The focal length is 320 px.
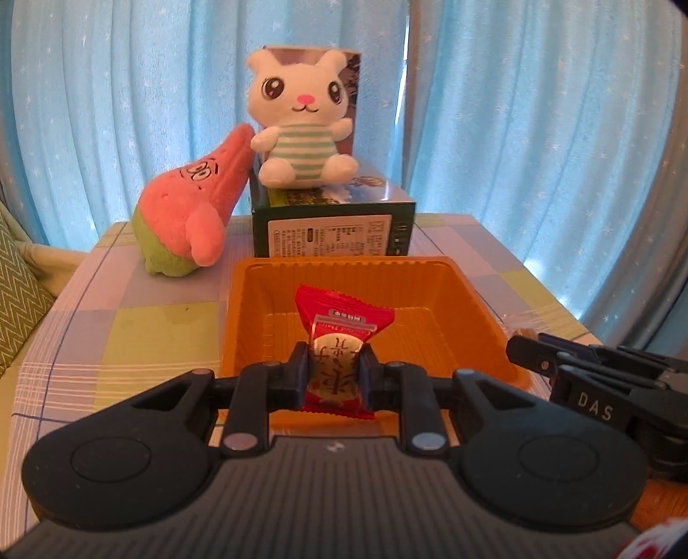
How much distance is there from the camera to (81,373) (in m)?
0.27

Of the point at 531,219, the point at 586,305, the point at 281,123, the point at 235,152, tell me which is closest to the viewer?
the point at 281,123

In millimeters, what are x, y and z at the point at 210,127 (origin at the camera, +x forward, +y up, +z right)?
(644, 332, -286)

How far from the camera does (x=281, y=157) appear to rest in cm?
33.9

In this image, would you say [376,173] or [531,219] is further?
[531,219]

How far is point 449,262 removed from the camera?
394 mm

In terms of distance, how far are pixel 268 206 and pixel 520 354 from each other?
28.4cm

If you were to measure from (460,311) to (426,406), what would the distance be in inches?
11.99

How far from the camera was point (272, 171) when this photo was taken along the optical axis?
326 mm

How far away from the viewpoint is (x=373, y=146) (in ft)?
1.94

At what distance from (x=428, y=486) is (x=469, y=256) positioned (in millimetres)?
540

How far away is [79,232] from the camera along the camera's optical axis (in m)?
0.83

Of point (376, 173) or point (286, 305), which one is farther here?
point (376, 173)

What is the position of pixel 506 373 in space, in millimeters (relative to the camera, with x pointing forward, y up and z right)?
(263, -96, 163)

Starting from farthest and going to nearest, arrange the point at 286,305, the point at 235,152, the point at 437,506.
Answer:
the point at 235,152
the point at 286,305
the point at 437,506

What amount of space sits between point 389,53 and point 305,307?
54.1cm

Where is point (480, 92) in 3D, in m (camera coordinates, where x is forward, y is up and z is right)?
(0.568, 0.392, 0.316)

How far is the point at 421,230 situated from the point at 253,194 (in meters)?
0.34

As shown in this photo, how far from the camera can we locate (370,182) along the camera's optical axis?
16.83 inches

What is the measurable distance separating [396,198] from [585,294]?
32.81 inches

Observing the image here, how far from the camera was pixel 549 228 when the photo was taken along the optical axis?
2.482 ft

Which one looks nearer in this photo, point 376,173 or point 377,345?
point 377,345

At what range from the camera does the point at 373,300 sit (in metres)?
0.40
